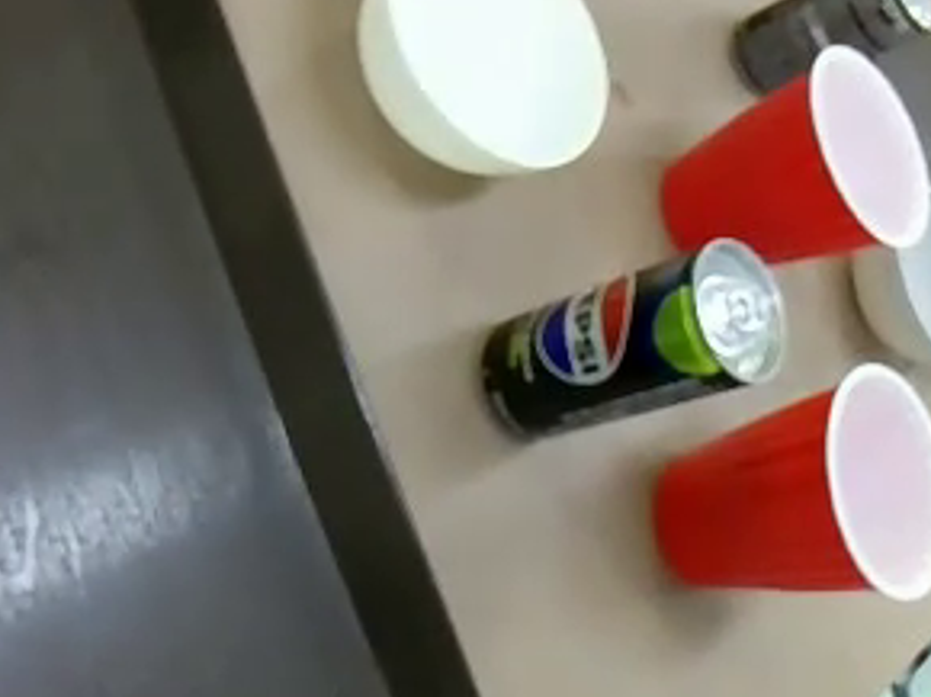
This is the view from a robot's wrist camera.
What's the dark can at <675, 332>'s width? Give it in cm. 4.9 cm
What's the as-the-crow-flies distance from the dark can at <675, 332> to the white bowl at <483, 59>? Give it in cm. 15.5 cm
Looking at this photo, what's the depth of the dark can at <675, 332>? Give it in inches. 15.6 in
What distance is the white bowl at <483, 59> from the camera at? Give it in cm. 46.9 cm
